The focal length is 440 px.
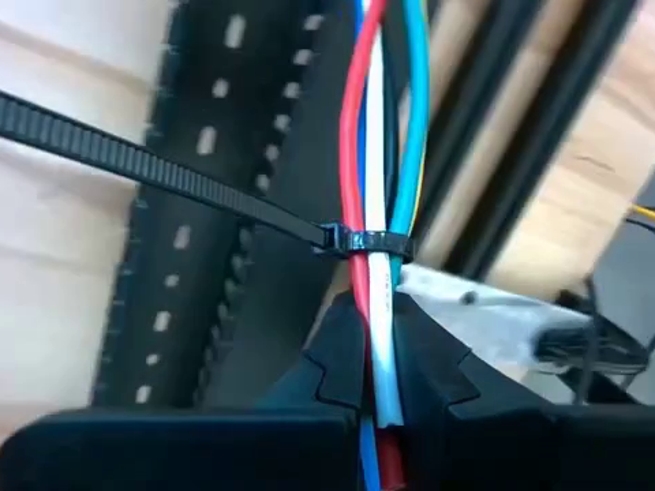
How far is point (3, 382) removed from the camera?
8.88 inches

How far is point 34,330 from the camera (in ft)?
0.716

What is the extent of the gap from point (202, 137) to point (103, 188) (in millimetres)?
50

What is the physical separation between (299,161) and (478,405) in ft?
0.530

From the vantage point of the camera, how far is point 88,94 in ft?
0.596

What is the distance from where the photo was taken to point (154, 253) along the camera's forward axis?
0.206 meters

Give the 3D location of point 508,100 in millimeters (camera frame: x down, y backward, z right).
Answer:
(-76, -229, 95)

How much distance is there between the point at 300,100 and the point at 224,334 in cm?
12.0

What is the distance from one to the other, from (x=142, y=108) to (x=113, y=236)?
6.1 cm

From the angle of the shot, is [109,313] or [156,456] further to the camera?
[109,313]

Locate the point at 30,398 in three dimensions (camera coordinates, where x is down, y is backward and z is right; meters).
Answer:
(0.080, -0.233, -0.155)

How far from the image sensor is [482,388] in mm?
62

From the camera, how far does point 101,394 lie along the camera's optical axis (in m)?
0.223

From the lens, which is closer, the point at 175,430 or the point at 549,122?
the point at 175,430

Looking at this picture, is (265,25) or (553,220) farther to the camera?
(553,220)

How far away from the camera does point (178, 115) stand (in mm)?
187

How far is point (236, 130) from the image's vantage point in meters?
0.198
